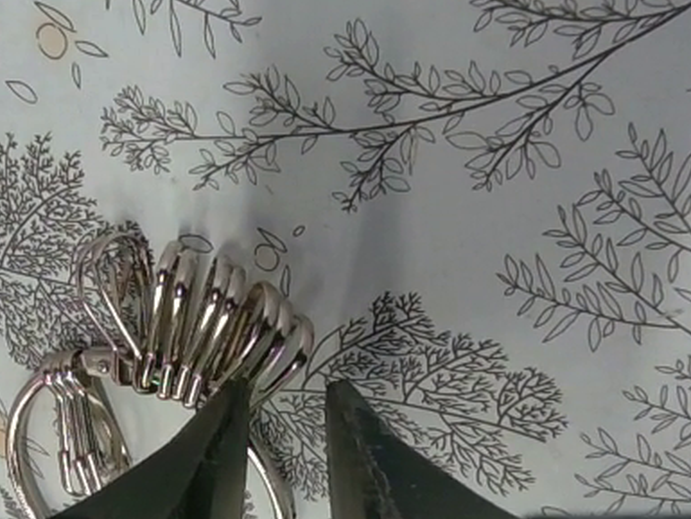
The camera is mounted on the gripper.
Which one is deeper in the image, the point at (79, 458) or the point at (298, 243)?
The point at (79, 458).

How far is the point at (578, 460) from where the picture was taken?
About 14.6 centimeters.

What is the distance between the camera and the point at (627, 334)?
About 13.5 centimeters.

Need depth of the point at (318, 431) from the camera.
About 16.1 centimeters.

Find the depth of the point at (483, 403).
About 14.8 centimeters.

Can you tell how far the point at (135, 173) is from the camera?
About 15.2 centimeters.

